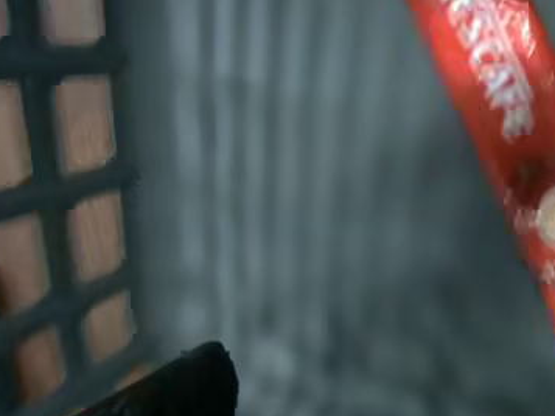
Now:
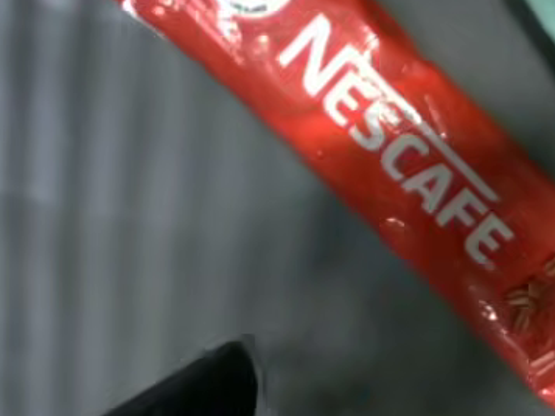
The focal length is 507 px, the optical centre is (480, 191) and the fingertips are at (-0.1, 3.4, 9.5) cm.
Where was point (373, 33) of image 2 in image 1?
out of view
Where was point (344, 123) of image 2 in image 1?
[456, 24]
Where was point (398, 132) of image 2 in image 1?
[486, 37]
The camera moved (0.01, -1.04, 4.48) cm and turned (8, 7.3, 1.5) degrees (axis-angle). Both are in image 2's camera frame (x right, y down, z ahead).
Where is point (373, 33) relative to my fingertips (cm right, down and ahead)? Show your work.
In image 1: out of view, so can't triangulate
Estimated depth ~ 9.0 cm
Right of the camera = (x - centre x) * depth / focal length = (373 - 480) * 9.0 / 507 = -1.9 cm
Down from the camera = (y - centre y) * depth / focal length = (33 - 191) * 9.0 / 507 = -2.8 cm
Offset = (right, down, depth) - fingertips = (-1.9, -2.8, 9.0) - (-0.1, 3.4, 9.5) = (-1.8, -6.2, -0.5) cm
Would the fingertips close on that exact spot? no
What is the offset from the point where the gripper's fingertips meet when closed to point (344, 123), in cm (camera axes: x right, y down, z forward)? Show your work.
In image 1: (456, 24)
Lens distortion: small
Without the rotation = (456, 24) rotated by (-8, -7.3, -1.5) degrees = (389, 99)
Shift in x = 389 - 344 = 45 px
Pixels from centre = 389 - 480 = -91 px
Depth = (focal length * move right - pixels from centre * move ahead) / shift = (507 * 0.01 - (-91) * 4.48) / 45 = (5.07 - (-407.68)) / 45 = 412.75 / 45 = 9.2 cm
Right of the camera = (x - centre x) * depth / focal length = (344 - 480) * 9.2 / 507 = -2.5 cm
Down from the camera = (y - centre y) * depth / focal length = (123 - 191) * 9.2 / 507 = -1.2 cm
Offset = (right, down, depth) - fingertips = (-2.5, -1.2, 9.2) - (-0.1, 3.4, 9.5) = (-2.4, -4.6, -0.3) cm
Would the fingertips close on that exact spot? no
